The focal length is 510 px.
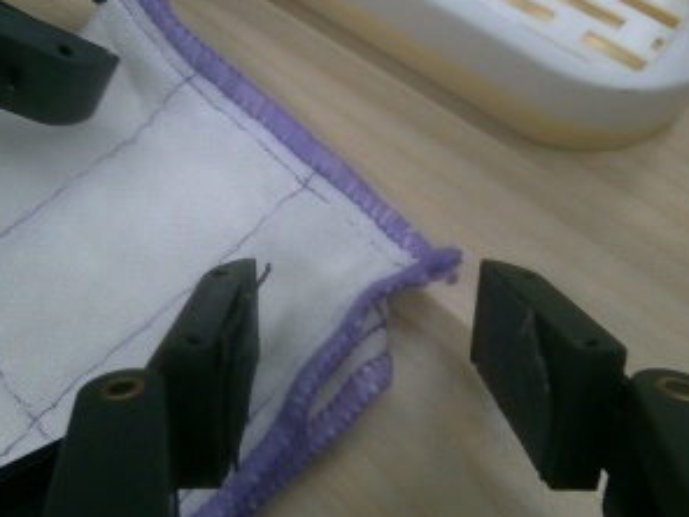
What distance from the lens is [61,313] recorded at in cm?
12.4

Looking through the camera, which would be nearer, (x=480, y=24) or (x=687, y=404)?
(x=687, y=404)

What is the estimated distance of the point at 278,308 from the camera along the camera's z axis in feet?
0.335

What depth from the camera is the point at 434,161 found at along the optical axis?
139 mm

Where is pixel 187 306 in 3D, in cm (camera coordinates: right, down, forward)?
(-2.5, 0.8, 8.0)

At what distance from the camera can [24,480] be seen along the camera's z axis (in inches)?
2.31

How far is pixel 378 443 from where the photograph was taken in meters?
0.114

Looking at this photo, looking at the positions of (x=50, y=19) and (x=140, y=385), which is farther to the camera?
(x=50, y=19)

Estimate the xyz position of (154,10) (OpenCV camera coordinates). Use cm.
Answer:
(-5.3, -6.9, 13.8)

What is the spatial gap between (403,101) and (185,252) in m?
0.076

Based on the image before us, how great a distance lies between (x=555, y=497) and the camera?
0.110 m

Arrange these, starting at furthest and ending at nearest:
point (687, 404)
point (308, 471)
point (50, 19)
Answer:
point (50, 19) → point (308, 471) → point (687, 404)

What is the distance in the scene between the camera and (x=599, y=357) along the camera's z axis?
68mm

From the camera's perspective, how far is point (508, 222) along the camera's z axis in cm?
13.2

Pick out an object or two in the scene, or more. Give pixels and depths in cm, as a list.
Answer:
- cloth [96,264]: 11.6 cm

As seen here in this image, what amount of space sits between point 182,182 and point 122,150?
25mm

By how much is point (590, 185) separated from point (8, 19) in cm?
14.6

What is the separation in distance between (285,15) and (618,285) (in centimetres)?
12.3
